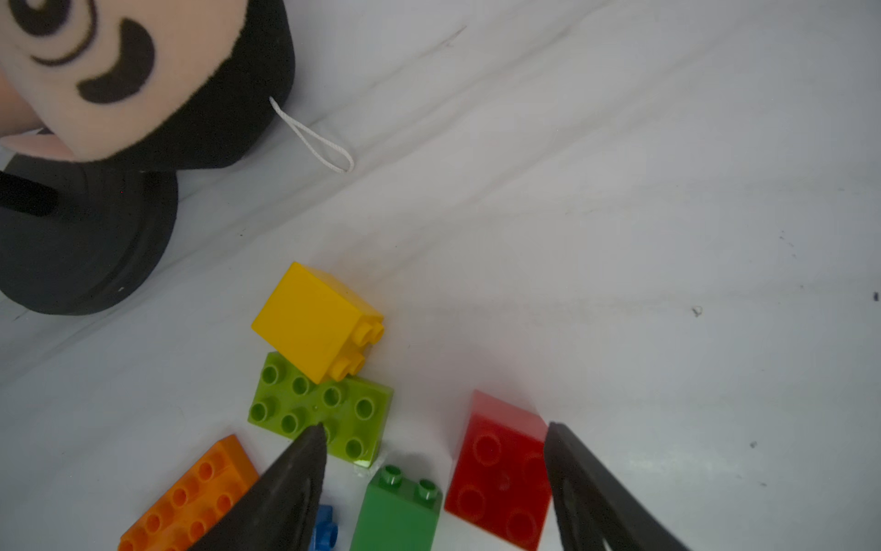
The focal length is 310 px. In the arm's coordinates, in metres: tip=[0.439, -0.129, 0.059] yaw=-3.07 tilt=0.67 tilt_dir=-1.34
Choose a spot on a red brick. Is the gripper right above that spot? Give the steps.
Red brick: pixel (500, 472)
Going straight down, the gripper lands at: (450, 406)
Error right in the picture: about 0.019 m
Error up in the picture: about -0.010 m
Picture right, in the arm's axes = (cos(yaw), sin(yaw)) = (cos(-3.07), sin(-3.07)) = (-0.997, -0.072)
Picture up, in the arm's axes = (-sin(yaw), cos(yaw)) = (0.072, -0.997)
Move = error right * picture right + error up * picture up = 0.019 * (-0.997, -0.072) + (-0.010) * (0.072, -0.997) = (-0.020, 0.009) m
Target = tip + move = (0.439, -0.129) + (-0.020, 0.009) = (0.419, -0.120) m
Distance to move = sqrt((-0.020)^2 + 0.009^2) = 0.022 m
Lined up (within 0.02 m)? 0.022 >= 0.02, so no
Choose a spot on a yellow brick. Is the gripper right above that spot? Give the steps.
Yellow brick: pixel (315, 320)
Going straight down, the gripper lands at: (450, 406)
Error right in the picture: about -0.052 m
Error up in the picture: about 0.037 m
Picture right, in the arm's axes = (cos(yaw), sin(yaw)) = (cos(-3.07), sin(-3.07)) = (-0.997, -0.072)
Picture up, in the arm's axes = (-sin(yaw), cos(yaw)) = (0.072, -0.997)
Move = error right * picture right + error up * picture up = -0.052 * (-0.997, -0.072) + 0.037 * (0.072, -0.997) = (0.055, -0.033) m
Target = tip + move = (0.439, -0.129) + (0.055, -0.033) = (0.494, -0.162) m
Distance to move = sqrt(0.055^2 + (-0.033)^2) = 0.064 m
Lined up (within 0.02 m)? 0.064 >= 0.02, so no
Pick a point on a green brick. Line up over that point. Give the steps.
Green brick: pixel (396, 510)
Going straight down, the gripper lands at: (450, 406)
Error right in the picture: about -0.021 m
Error up in the picture: about -0.034 m
Picture right, in the arm's axes = (cos(yaw), sin(yaw)) = (cos(-3.07), sin(-3.07)) = (-0.997, -0.072)
Picture up, in the arm's axes = (-sin(yaw), cos(yaw)) = (0.072, -0.997)
Move = error right * picture right + error up * picture up = -0.021 * (-0.997, -0.072) + (-0.034) * (0.072, -0.997) = (0.018, 0.035) m
Target = tip + move = (0.439, -0.129) + (0.018, 0.035) = (0.457, -0.094) m
Distance to move = sqrt(0.018^2 + 0.035^2) = 0.039 m
Lined up before moving (within 0.02 m)? 0.039 >= 0.02, so no
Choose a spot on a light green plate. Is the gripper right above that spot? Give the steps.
Light green plate: pixel (320, 411)
Going straight down, the gripper lands at: (450, 406)
Error right in the picture: about -0.059 m
Error up in the picture: about -0.001 m
Picture right, in the arm's axes = (cos(yaw), sin(yaw)) = (cos(-3.07), sin(-3.07)) = (-0.997, -0.072)
Picture up, in the arm's axes = (-sin(yaw), cos(yaw)) = (0.072, -0.997)
Move = error right * picture right + error up * picture up = -0.059 * (-0.997, -0.072) + (-0.001) * (0.072, -0.997) = (0.059, 0.005) m
Target = tip + move = (0.439, -0.129) + (0.059, 0.005) = (0.498, -0.124) m
Distance to move = sqrt(0.059^2 + 0.005^2) = 0.059 m
Lined up (within 0.02 m)? 0.059 >= 0.02, so no
